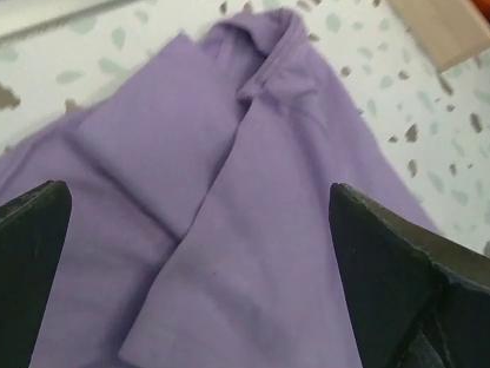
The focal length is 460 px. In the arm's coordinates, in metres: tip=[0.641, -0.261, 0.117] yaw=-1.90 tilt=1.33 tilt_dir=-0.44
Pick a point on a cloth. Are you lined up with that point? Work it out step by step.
Cloth: pixel (198, 283)
Going straight down, the gripper lands at: (121, 243)
Gap right in the picture ~ 0.039 m
Gap up in the picture ~ -0.017 m
Picture right, in the arm's axes = (cos(yaw), sin(yaw)) = (cos(-1.90), sin(-1.90)) = (-0.323, -0.946)
Picture up, in the arm's axes = (-sin(yaw), cos(yaw)) = (0.946, -0.323)
Move = gap right * picture right + gap up * picture up = 0.039 * (-0.323, -0.946) + (-0.017) * (0.946, -0.323) = (-0.029, -0.031) m
Goal = tip + move = (0.641, -0.261) + (-0.029, -0.031) = (0.612, -0.292) m
Distance to move = sqrt((-0.029)**2 + (-0.031)**2) = 0.042 m
Lined up (within 0.02 m)? 0.042 >= 0.02, so no
